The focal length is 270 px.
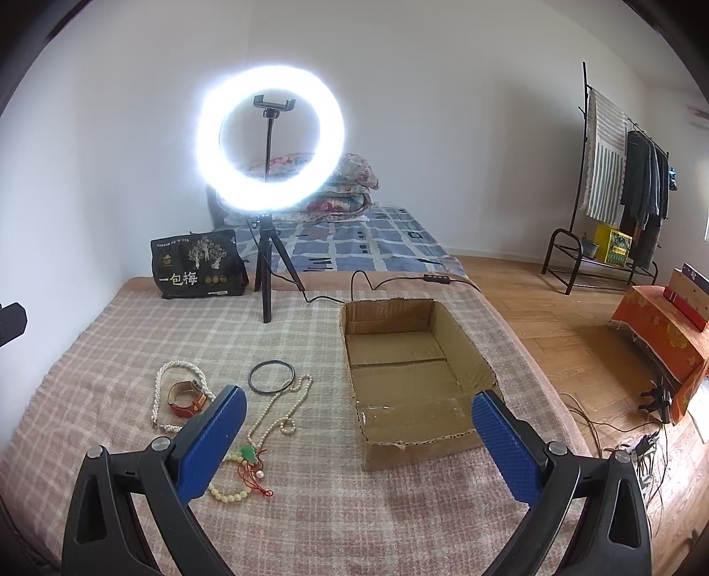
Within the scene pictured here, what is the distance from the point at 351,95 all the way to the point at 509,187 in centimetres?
122.2

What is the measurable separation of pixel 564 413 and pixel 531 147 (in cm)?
192.3

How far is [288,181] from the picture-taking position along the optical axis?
0.43 m

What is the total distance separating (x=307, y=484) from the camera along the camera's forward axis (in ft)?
0.80

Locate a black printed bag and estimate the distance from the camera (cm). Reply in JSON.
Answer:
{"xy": [197, 265], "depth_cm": 53.6}

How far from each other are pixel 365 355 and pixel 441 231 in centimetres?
156.5

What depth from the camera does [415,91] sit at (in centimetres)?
124.9

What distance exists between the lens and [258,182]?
429 mm

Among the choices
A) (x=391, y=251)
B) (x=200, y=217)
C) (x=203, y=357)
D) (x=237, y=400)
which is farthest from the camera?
(x=200, y=217)

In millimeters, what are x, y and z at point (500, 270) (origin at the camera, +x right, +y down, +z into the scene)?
(970, -252, 1649)

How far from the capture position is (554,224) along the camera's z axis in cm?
167.9

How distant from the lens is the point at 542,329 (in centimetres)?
107.2

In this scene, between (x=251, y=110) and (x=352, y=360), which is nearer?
(x=352, y=360)

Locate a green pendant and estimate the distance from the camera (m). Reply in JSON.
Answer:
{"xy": [249, 454], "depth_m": 0.262}

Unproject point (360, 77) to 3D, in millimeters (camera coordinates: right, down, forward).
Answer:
(20, -1382, 1206)

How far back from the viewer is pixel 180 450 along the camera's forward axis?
0.06m

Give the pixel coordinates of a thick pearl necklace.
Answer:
[157,389]

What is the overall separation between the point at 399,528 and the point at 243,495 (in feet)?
0.54

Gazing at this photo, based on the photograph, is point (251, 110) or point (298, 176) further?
point (251, 110)

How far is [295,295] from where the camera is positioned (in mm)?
587

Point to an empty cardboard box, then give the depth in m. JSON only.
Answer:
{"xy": [412, 376], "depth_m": 0.381}

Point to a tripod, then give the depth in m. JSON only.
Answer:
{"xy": [265, 284], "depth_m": 0.503}

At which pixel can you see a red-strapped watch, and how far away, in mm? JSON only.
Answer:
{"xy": [186, 398], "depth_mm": 320}
